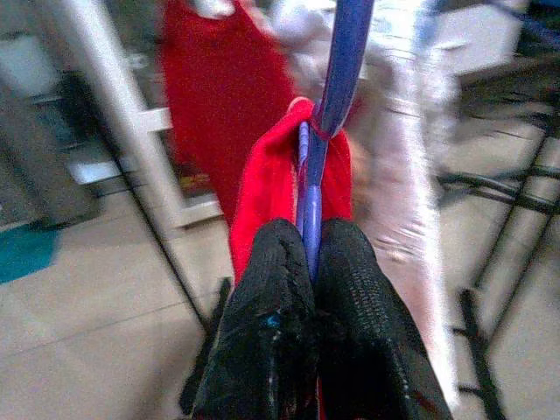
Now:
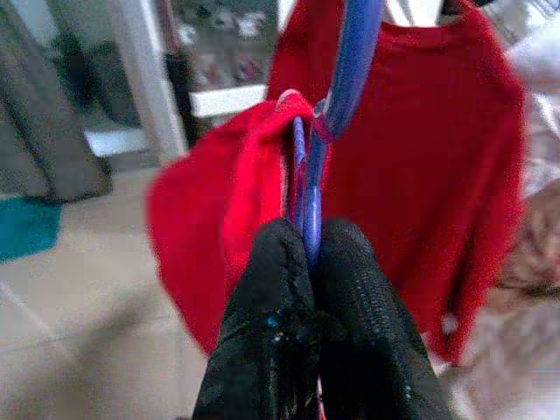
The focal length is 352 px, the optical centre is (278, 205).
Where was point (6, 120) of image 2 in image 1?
[1, 158]
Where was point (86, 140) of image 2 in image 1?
[76, 170]
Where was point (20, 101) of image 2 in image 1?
[11, 140]
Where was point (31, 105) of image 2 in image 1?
[20, 142]
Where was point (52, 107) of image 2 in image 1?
[39, 141]
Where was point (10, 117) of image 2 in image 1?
[4, 155]
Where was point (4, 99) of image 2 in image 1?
out of view
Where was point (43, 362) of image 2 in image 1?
[49, 360]
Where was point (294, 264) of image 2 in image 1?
on the gripper
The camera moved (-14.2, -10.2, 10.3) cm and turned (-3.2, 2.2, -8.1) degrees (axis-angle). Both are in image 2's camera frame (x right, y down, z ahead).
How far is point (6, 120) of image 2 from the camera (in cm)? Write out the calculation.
In image 1: (1, 158)
Lens distortion: small
Corrected for the turn = (1, 158) rotated by (3.2, -2.2, 8.1) degrees = (-14, 95)
Shift in y = 95 − 120 = -25 px
Pixels from centre = 95 − 205 = -110 px
Depth = (focal length × move down − pixels from centre × move ahead) ÷ shift = (352 × (-10.2) − (-110) × 10.3) ÷ (-25) = (-3590.4 − (-1133)) ÷ (-25) = -2457.4 ÷ (-25) = 98.3 cm
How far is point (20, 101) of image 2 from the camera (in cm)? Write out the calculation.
In image 1: (11, 140)
Lens distortion: small
Corrected for the turn = (11, 140) rotated by (3.2, -2.2, 8.1) degrees = (-1, 77)
Shift in y = 77 − 101 = -24 px
Pixels from centre = 77 − 205 = -128 px
Depth = (focal length × move down − pixels from centre × move ahead) ÷ shift = (352 × (-10.2) − (-128) × 10.3) ÷ (-24) = (-3590.4 − (-1318.4)) ÷ (-24) = -2272 ÷ (-24) = 94.7 cm
